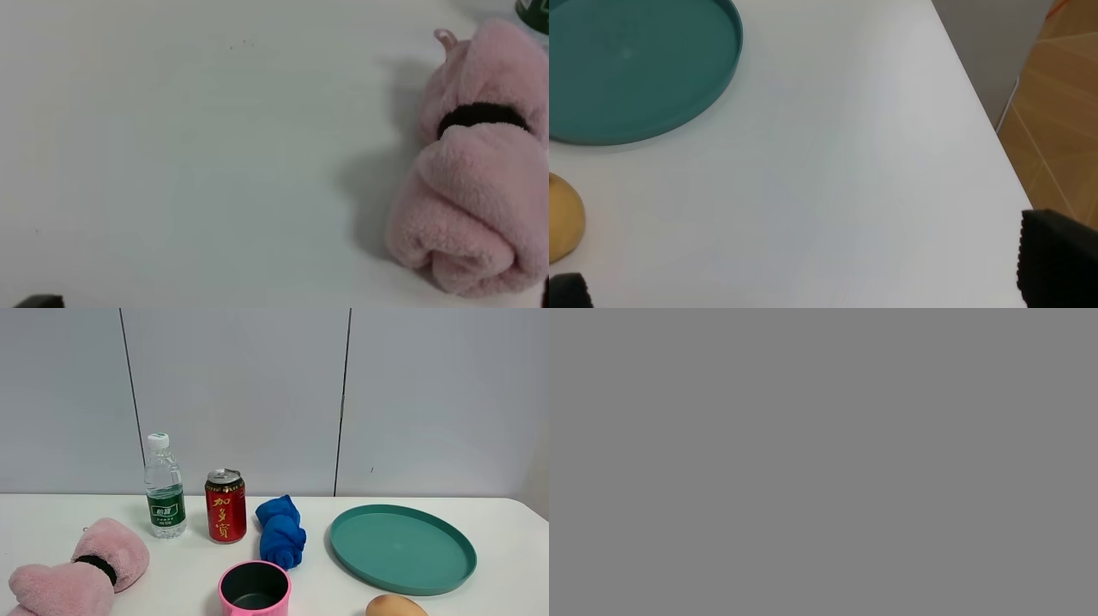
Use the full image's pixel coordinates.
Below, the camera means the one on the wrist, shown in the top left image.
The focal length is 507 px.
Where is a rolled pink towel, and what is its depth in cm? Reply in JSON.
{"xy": [483, 186], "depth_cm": 31.0}
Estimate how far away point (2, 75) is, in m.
0.487
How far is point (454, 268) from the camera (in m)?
0.334
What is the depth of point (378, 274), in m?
0.371
